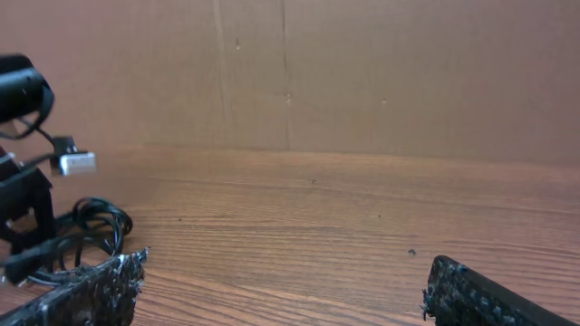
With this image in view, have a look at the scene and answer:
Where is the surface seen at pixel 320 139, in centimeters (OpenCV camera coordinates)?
(7.0, -4.6, 63.3)

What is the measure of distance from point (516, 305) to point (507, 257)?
0.352 metres

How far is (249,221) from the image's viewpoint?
42.8cm

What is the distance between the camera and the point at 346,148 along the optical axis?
0.626m

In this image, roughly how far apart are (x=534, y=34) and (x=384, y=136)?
0.282 m

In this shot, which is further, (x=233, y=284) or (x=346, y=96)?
(x=346, y=96)

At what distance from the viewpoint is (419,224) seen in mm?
402

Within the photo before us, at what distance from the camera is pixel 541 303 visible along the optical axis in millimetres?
283

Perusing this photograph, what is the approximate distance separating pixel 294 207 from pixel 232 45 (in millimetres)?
365

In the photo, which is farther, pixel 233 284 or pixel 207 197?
pixel 207 197

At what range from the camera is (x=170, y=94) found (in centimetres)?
68.3

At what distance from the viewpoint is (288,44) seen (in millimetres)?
574

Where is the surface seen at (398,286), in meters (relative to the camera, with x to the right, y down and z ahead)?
(0.118, 0.133, 0.311)

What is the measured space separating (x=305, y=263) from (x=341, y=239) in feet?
0.205

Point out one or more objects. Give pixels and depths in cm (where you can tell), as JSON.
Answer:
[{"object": "brown cardboard wall", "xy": [362, 72], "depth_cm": 55.9}, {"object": "cables", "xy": [91, 227]}]

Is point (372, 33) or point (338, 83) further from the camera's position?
point (338, 83)

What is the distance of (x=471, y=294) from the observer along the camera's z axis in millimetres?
74

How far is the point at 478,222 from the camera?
39.6cm
